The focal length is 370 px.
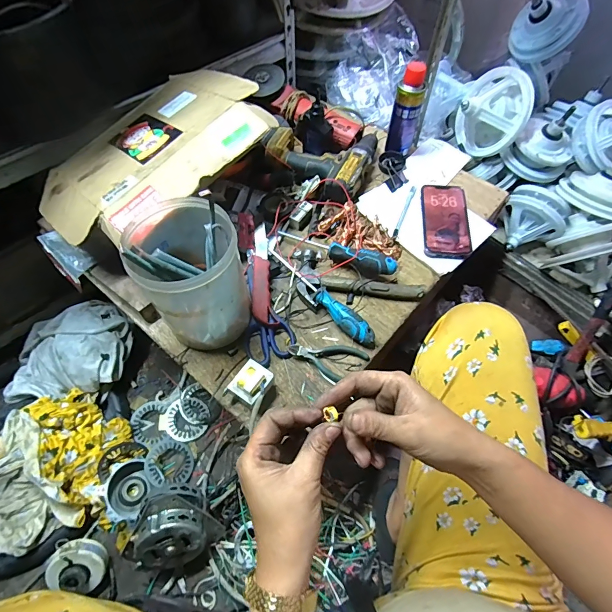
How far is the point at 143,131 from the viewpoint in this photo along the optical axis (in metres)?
0.583

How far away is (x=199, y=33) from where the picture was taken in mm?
791

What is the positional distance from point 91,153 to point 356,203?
0.450 metres

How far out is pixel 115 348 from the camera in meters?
0.821

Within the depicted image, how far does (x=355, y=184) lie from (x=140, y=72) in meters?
0.491

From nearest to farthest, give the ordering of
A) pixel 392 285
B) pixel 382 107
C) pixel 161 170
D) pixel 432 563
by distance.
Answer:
pixel 432 563, pixel 161 170, pixel 392 285, pixel 382 107

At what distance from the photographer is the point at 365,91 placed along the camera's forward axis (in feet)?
2.817

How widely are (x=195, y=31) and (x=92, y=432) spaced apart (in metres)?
0.857

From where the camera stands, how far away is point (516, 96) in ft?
2.439

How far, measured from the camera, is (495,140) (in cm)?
79.1

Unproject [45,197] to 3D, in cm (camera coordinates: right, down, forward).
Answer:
(-41.6, -17.3, 59.5)

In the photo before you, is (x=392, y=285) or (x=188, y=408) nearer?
(x=392, y=285)

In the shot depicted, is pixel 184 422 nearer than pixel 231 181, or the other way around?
pixel 231 181

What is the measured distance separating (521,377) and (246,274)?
1.369ft

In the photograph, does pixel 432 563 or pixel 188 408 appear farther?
pixel 188 408

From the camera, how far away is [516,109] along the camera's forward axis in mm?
749

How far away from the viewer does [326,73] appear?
101.3cm

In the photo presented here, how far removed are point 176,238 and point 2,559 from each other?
681 millimetres

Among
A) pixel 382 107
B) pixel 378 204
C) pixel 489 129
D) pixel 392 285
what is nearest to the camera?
pixel 392 285

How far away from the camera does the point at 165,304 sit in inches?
18.33

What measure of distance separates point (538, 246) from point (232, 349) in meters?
0.740

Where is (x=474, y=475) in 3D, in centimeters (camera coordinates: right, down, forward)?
(14.0, 14.0, 30.8)

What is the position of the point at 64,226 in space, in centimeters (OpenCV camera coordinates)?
(-35.5, -11.6, 54.7)
